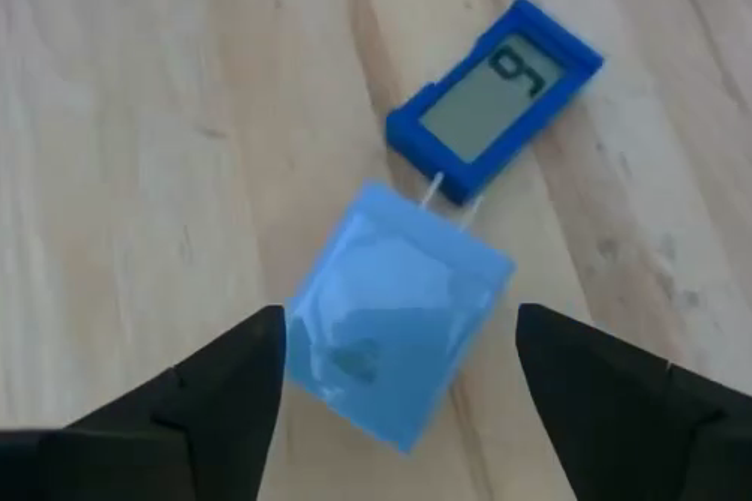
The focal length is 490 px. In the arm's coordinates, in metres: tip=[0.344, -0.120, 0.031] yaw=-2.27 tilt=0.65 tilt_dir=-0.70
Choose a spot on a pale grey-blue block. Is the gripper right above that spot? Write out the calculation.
Pale grey-blue block: pixel (387, 314)
Where the gripper would land: (396, 325)
Offset right in the picture: about -0.003 m
Offset up in the picture: about 0.003 m
Picture right, in the arm's axes = (cos(yaw), sin(yaw)) = (cos(-2.27), sin(-2.27)) = (-0.644, -0.765)
Picture up, in the arm's axes = (-sin(yaw), cos(yaw)) = (0.765, -0.644)
Move = offset right * picture right + offset up * picture up = -0.003 * (-0.644, -0.765) + 0.003 * (0.765, -0.644) = (0.004, 0.000) m
New position = tip + move = (0.344, -0.120) + (0.004, 0.000) = (0.348, -0.120) m
Distance to move = sqrt(0.004^2 + 0.000^2) = 0.004 m
Lined up (within 0.02 m)? 0.004 < 0.02, so yes
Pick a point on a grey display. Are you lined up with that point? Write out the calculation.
Grey display: pixel (493, 96)
Where the gripper would land: (396, 325)
Offset right in the picture: about 0.032 m
Offset up in the picture: about 0.072 m
Picture right, in the arm's axes = (cos(yaw), sin(yaw)) = (cos(-2.27), sin(-2.27)) = (-0.644, -0.765)
Picture up, in the arm's axes = (-sin(yaw), cos(yaw)) = (0.765, -0.644)
Move = offset right * picture right + offset up * picture up = 0.032 * (-0.644, -0.765) + 0.072 * (0.765, -0.644) = (0.034, -0.071) m
New position = tip + move = (0.344, -0.120) + (0.034, -0.071) = (0.378, -0.191) m
Distance to move = sqrt(0.034^2 + (-0.071)^2) = 0.079 m
Lined up (within 0.02 m)? 0.079 >= 0.02, so no
